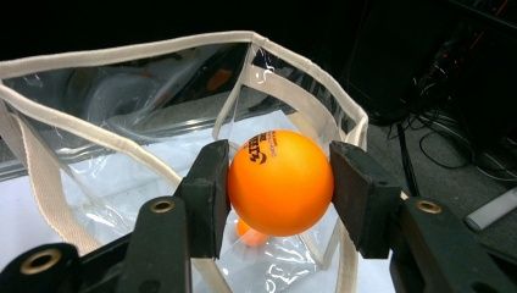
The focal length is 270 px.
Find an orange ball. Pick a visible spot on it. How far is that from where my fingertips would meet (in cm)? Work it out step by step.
Where the fingertips would meet: at (279, 161), depth ≈ 11.2 cm
Orange ball: at (251, 237), depth ≈ 31.5 cm
Ahead = object depth - fingertip depth = 31.5 - 11.2 = 20.3 cm
Right of the fingertips ≈ -1.6 cm
Down from the fingertips ≈ 10.2 cm
Distance = sqrt(ahead^2 + right^2 + down^2) = sqrt(20.3^2 + (-1.6)^2 + 10.2^2) = 22.8 cm
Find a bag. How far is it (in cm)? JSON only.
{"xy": [114, 112], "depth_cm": 24.8}
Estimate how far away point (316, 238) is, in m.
0.329
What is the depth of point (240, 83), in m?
0.319
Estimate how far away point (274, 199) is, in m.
0.086
